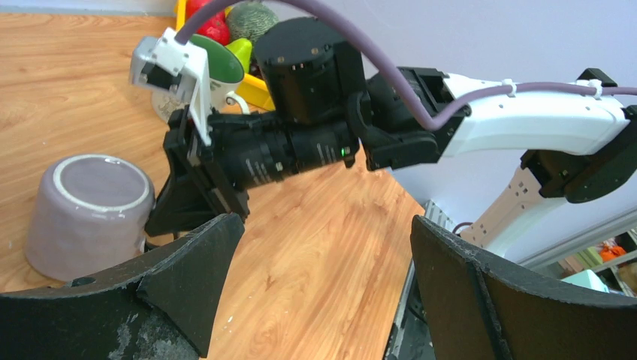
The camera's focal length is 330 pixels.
<question>How far away does the spot at x=107, y=330 sit from the point where this was shot?</question>
<answer>0.06 metres from the camera.</answer>
<question>Measure the spot at x=383, y=48 to the spot at x=393, y=55, straight line.</question>
<answer>Around 0.03 metres, point to point.</answer>
<question>Report the depth value at the spot at x=255, y=322.</question>
<answer>That's 0.39 metres.</answer>
<question>Does the spot at x=541, y=85 fall at a range of less than 0.44 metres from the camera?</question>
<answer>yep</answer>
